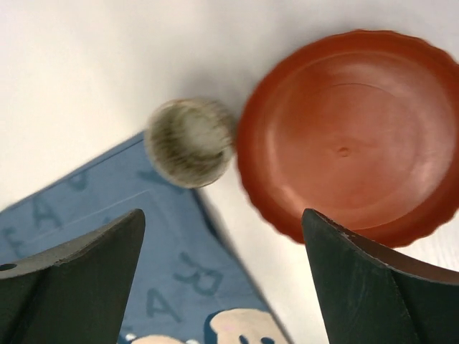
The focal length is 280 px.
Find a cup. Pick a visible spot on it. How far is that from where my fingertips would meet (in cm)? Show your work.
Where the fingertips would meet: pixel (222, 212), depth ~ 14.9 cm
Cup: pixel (190, 142), depth ~ 25.5 cm
Ahead = object depth - fingertip depth = 25.5 - 14.9 = 10.6 cm
Right of the fingertips ~ -3.2 cm
Down from the fingertips ~ -4.9 cm
Straight-line distance = sqrt(ahead**2 + right**2 + down**2) = sqrt(10.6**2 + (-3.2)**2 + (-4.9)**2) = 12.1 cm
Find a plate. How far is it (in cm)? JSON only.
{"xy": [351, 136], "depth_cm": 21.5}
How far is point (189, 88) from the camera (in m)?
0.237
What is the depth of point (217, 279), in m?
0.316
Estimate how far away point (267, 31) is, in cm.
20.3
